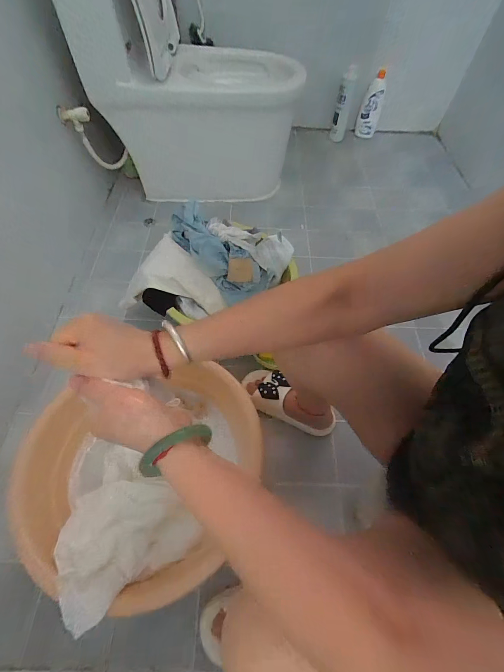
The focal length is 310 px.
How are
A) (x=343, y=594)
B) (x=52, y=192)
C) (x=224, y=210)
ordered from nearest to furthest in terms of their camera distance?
1. (x=343, y=594)
2. (x=52, y=192)
3. (x=224, y=210)

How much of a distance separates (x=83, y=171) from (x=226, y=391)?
0.969 m

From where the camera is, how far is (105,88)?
969 mm

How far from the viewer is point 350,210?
1323 mm

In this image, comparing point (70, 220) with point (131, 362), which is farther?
point (70, 220)

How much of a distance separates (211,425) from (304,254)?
77.5 cm

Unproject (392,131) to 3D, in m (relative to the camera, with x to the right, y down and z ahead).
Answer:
(0.759, -1.104, 1.650)

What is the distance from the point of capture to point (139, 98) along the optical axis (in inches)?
39.34

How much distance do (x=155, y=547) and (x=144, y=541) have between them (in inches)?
0.85

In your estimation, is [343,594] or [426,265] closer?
[343,594]

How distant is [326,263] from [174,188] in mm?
766

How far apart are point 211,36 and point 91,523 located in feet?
8.207

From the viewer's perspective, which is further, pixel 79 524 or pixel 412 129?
pixel 412 129

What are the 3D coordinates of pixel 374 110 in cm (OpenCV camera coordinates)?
(61.8, -113.3, 153.8)

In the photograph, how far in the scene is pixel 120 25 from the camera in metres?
0.872

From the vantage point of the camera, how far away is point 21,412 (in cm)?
78.5

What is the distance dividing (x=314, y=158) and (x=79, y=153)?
105.5cm

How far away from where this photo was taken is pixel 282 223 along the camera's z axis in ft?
4.748

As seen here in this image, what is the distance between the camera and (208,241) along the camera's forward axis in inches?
29.89

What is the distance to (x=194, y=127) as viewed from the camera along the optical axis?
3.576 ft

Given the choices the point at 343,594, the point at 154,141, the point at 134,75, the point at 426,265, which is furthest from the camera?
the point at 154,141

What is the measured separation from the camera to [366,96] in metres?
1.490

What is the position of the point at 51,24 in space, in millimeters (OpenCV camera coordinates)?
(-569, -884, 869)
